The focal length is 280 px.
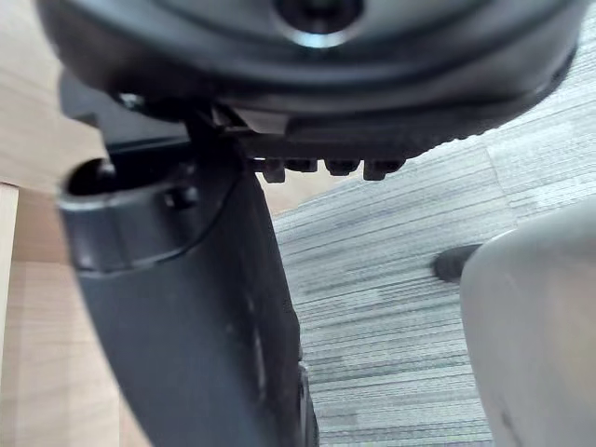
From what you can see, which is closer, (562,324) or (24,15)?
(562,324)

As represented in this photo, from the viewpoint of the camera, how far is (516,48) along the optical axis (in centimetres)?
4.6

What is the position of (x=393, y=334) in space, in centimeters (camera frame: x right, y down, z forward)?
(16.9, 20.3, 53.2)

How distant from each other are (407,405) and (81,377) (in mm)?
639

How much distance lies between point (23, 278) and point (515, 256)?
710mm

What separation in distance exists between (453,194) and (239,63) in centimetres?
57.6

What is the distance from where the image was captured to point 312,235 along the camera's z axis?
0.63 m

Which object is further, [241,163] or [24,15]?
[24,15]

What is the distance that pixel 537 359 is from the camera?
129mm

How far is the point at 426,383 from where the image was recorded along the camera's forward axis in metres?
0.50

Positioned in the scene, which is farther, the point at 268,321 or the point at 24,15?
the point at 24,15

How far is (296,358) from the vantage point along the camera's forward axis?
0.289ft

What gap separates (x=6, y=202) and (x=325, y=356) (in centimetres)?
53.9

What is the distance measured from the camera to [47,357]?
510 mm

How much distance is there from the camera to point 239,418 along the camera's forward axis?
6.3 centimetres

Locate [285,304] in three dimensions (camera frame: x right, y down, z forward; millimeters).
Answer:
(-6, 23, 83)

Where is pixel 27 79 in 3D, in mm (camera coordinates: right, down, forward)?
(-216, -116, 212)

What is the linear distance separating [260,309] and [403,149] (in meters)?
0.06

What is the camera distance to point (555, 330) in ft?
0.39

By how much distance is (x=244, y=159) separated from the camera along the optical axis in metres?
0.07

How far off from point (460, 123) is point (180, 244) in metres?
0.06

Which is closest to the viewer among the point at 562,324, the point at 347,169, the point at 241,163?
the point at 241,163

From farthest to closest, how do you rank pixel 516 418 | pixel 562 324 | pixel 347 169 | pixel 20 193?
pixel 20 193
pixel 516 418
pixel 562 324
pixel 347 169
